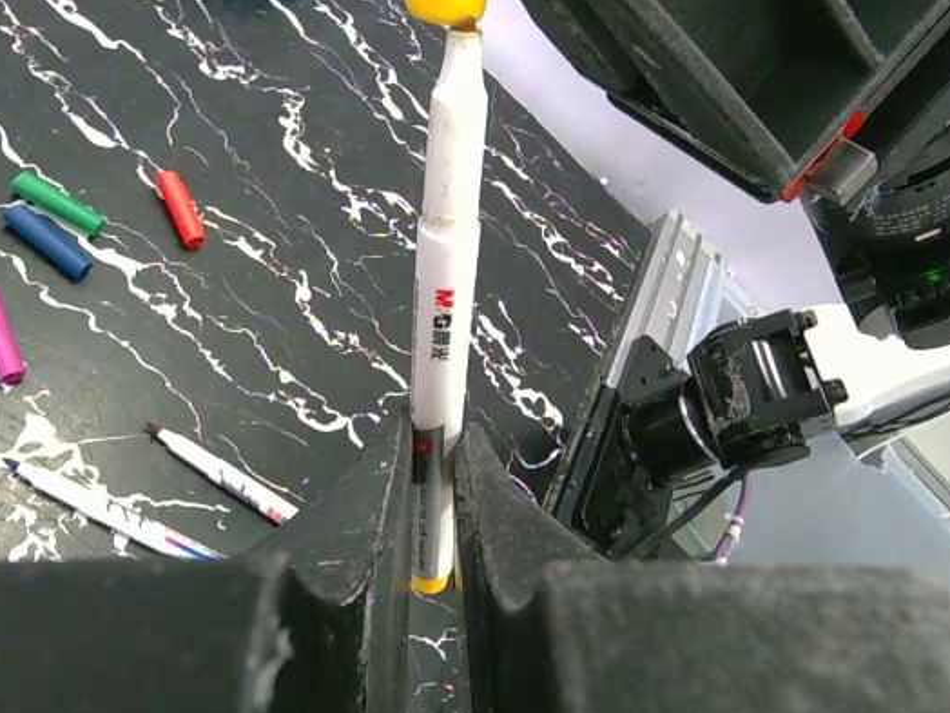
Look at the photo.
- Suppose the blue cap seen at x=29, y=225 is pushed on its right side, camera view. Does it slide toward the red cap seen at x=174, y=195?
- No.
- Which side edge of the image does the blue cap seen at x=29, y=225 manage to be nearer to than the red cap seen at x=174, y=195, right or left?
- Left.
